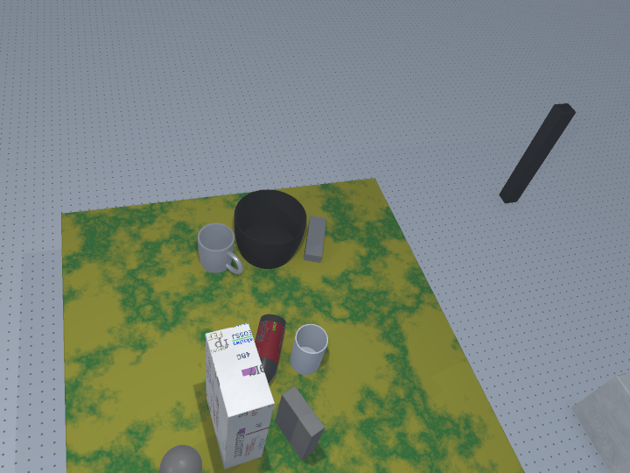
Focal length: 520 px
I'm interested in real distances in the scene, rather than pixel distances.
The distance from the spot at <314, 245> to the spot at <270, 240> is 10.1 cm.
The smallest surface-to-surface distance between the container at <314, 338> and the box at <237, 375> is 10.5 cm.
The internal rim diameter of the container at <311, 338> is 5.7 cm.
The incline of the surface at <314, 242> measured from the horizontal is 0°.
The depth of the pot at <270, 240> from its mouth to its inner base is 9.8 cm.
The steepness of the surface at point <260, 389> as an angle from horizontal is 0°.
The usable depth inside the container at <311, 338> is 8.7 cm.
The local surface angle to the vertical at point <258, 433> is 0°.
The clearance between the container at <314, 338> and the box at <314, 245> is 21.3 cm.
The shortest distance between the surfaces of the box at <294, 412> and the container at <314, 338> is 8.1 cm.
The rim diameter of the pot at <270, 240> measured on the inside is 15.1 cm.
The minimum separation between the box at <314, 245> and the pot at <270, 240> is 1.7 cm.
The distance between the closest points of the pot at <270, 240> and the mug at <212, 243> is 0.6 cm.
